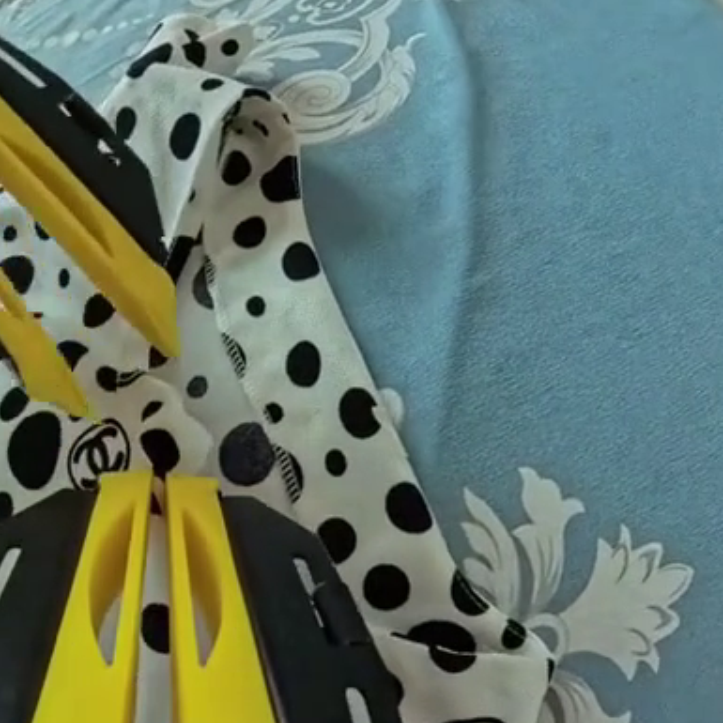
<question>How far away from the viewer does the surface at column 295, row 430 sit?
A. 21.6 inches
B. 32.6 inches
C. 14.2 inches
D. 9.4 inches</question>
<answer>D.</answer>
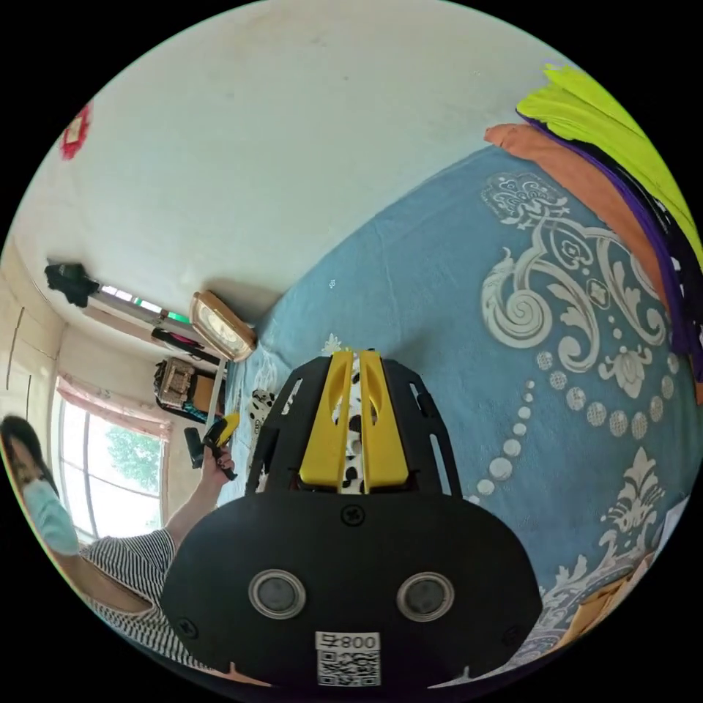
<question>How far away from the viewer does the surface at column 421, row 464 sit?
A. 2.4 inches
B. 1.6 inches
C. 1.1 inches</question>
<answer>A.</answer>
